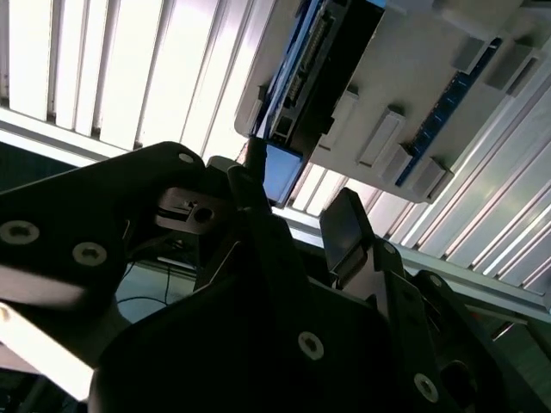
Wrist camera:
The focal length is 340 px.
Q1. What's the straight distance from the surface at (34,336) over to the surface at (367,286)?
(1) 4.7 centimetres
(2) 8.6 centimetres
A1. 2

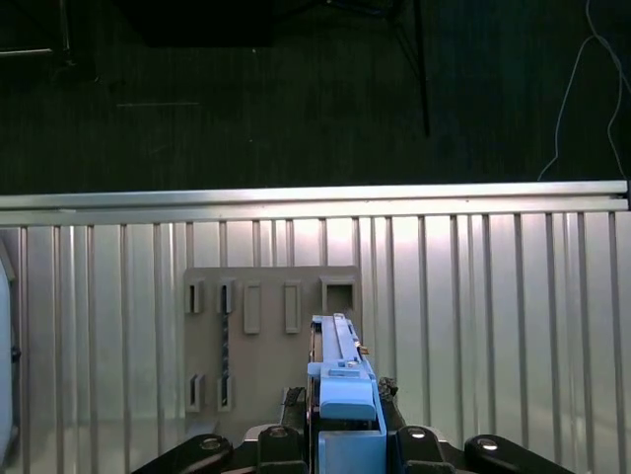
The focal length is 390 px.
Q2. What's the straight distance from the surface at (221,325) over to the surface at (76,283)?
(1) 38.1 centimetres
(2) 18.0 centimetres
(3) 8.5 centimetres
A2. 2

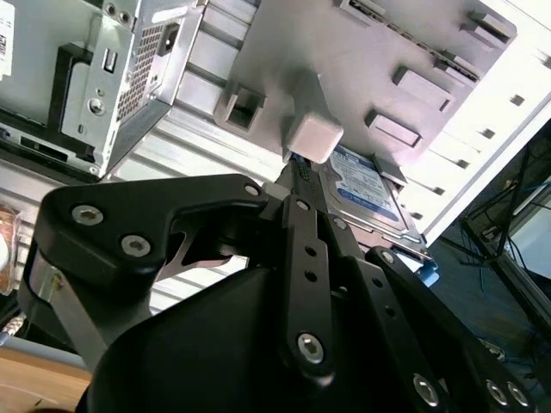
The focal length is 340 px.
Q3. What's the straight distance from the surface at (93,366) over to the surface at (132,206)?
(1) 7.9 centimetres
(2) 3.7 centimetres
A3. 2

